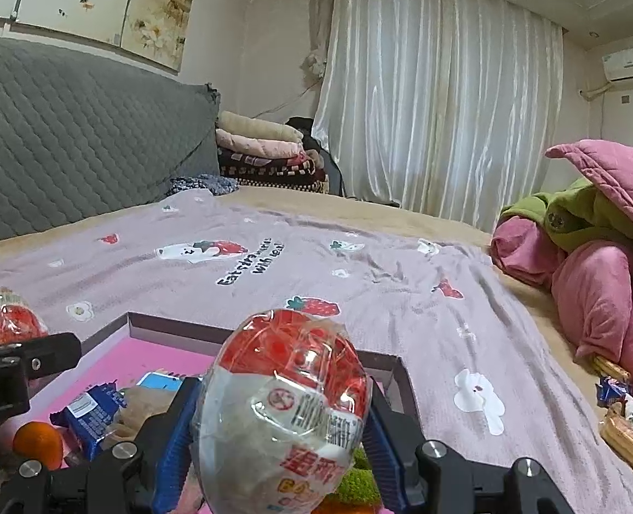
* **the spot at (126, 415) depth from viewpoint (centimeters):** 16.7
* **the spot at (198, 184) distance from viewpoint (centimeters):** 134.3
* **the spot at (297, 221) distance from lens (centimeters):** 92.7
* **3D dist the spot at (450, 371) to the spot at (126, 415) (centimeters):** 33.4
* **the spot at (449, 137) depth value (centimeters):** 250.6
* **estimated depth of the spot at (148, 460) (centimeters):** 6.1
* **distant one of the spot at (98, 97), the spot at (450, 371):** spot at (98, 97)
